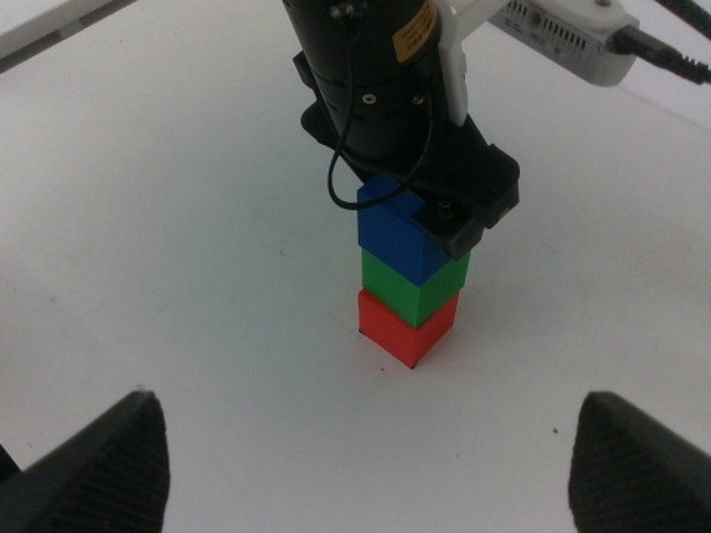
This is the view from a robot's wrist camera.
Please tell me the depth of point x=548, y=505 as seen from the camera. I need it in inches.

16.6

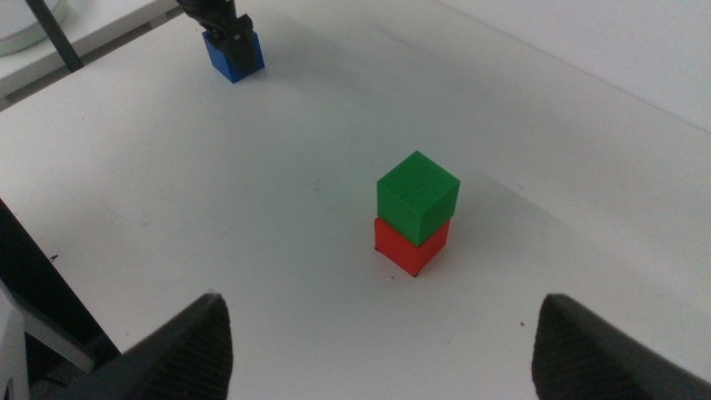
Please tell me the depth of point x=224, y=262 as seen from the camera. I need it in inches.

19.3

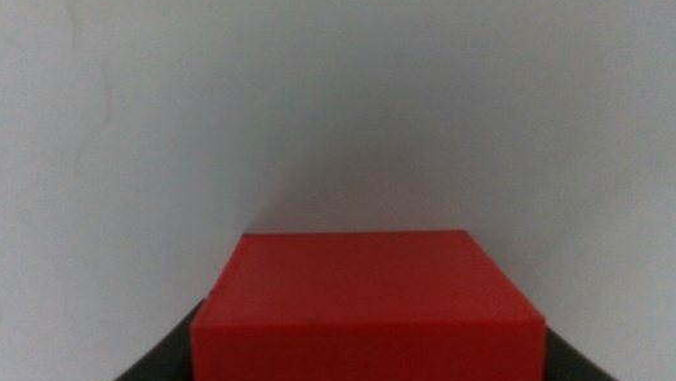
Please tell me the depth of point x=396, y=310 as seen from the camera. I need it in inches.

3.6

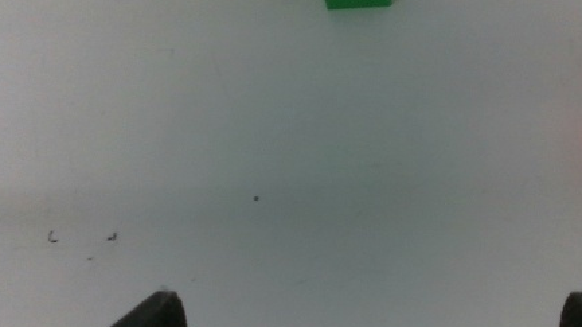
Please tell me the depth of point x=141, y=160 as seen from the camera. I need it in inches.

18.0

